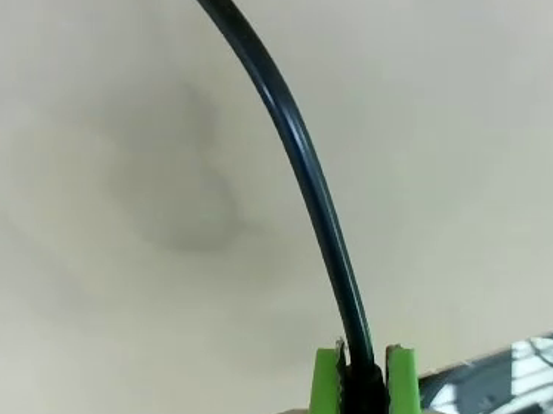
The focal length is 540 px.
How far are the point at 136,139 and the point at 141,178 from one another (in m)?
0.02

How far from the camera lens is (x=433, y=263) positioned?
9.38 inches

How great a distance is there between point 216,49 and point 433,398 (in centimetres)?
37.1

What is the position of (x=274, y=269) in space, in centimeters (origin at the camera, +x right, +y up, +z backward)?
(-0.1, -2.7, -23.1)

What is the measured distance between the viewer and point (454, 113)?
0.21m

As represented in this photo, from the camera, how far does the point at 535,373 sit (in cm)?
48.0

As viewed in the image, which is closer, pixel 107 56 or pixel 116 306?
pixel 107 56

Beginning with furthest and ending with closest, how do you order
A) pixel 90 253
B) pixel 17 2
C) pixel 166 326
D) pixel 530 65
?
pixel 166 326, pixel 90 253, pixel 530 65, pixel 17 2

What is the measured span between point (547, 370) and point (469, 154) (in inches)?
15.08

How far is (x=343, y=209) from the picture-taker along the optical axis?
0.22m

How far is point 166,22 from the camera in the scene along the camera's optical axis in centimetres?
18.1

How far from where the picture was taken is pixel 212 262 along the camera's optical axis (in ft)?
0.74

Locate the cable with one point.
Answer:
(299, 164)

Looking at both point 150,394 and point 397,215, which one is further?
point 150,394

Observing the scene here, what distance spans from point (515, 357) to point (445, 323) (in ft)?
0.87

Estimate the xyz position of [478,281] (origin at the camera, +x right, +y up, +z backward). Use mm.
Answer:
(97, -36, -246)

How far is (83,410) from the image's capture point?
0.26 m

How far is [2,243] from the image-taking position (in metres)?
0.21
